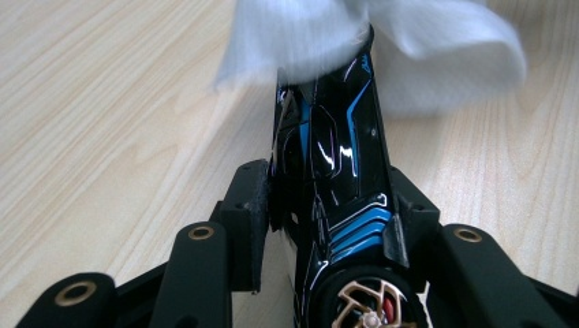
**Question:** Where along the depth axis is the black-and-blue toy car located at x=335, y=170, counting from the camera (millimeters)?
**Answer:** 80 millimeters or so.

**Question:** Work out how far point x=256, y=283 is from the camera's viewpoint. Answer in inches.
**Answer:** 3.1 inches, roughly.

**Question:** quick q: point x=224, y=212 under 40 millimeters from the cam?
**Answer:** no

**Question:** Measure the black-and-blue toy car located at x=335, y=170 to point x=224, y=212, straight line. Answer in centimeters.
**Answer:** Around 3.1 centimeters, point to point.

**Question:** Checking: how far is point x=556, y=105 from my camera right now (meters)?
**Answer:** Its depth is about 0.161 meters.

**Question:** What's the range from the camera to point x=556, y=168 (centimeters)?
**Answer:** 14.3 centimeters or so.

